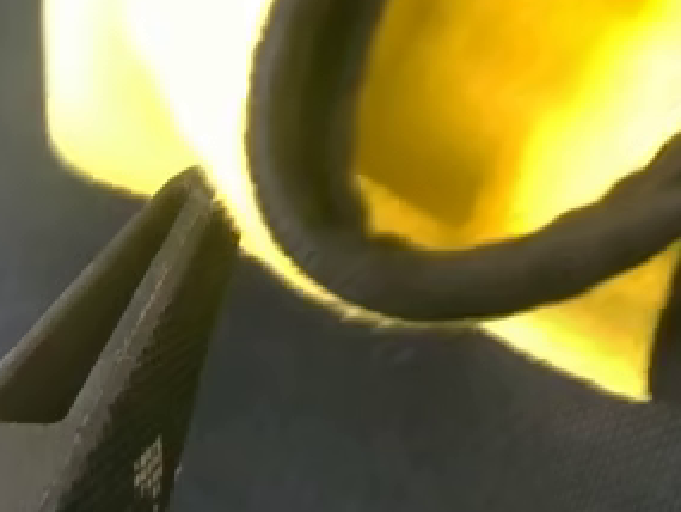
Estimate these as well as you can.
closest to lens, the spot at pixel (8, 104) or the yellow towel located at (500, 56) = yellow towel located at (500, 56)
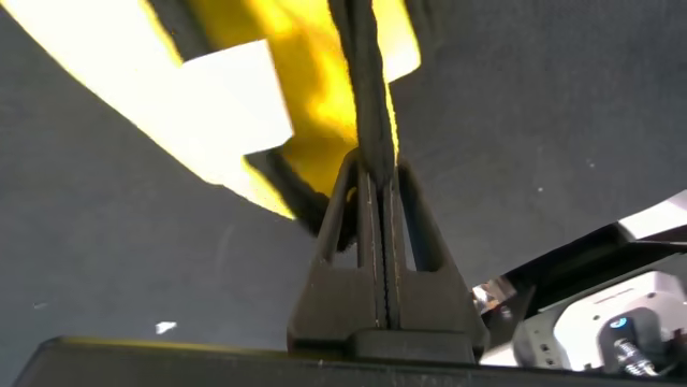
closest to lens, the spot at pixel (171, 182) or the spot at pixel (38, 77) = spot at pixel (38, 77)
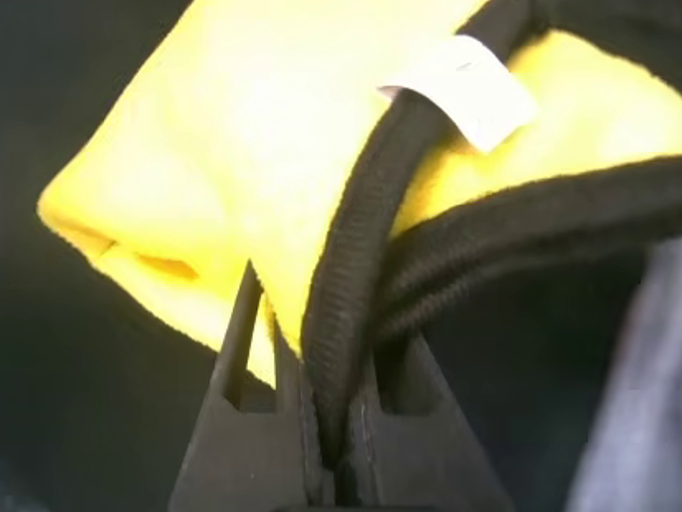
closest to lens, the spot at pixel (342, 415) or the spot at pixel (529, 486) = spot at pixel (342, 415)
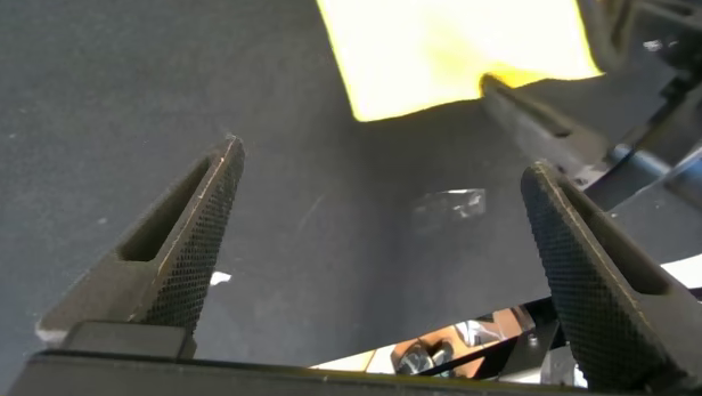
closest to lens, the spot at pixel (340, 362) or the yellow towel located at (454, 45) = yellow towel located at (454, 45)
